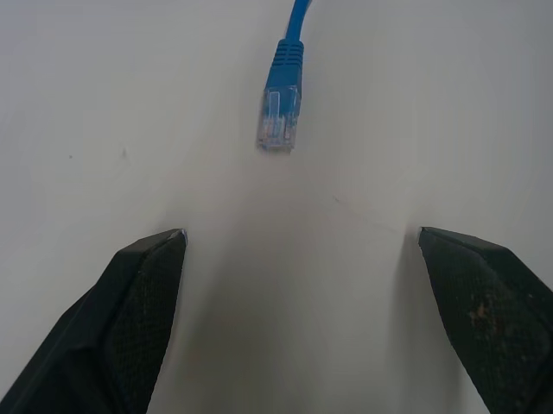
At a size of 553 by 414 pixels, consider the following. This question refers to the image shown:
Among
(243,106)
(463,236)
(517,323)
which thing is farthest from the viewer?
(243,106)

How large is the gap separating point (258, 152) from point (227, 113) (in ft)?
0.061

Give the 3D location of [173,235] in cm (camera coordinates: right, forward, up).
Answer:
(-2.8, 9.1, -0.7)

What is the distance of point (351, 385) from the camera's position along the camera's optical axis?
0.292 ft

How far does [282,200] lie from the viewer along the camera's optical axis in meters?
0.108

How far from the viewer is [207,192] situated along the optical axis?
10.9 centimetres

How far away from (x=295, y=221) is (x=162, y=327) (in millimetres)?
48

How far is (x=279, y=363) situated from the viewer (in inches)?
3.56

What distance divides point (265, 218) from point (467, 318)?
5.9cm

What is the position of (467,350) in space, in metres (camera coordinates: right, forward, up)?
(0.043, 0.075, -0.032)

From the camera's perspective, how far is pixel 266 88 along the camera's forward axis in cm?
11.2

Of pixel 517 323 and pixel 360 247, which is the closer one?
pixel 517 323

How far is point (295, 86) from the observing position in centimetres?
10.9

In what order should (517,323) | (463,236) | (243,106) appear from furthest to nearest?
(243,106)
(463,236)
(517,323)

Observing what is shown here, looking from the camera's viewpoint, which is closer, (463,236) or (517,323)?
(517,323)

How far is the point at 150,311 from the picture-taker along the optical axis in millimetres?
74

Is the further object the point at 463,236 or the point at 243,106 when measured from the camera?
the point at 243,106

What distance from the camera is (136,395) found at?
66mm

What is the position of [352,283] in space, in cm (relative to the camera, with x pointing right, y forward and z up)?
(2.2, 9.9, -2.2)

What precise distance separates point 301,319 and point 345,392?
0.022 m

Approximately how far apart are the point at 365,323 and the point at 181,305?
5.2 centimetres

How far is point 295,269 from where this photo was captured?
0.100 m

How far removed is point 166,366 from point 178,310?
0.015 metres
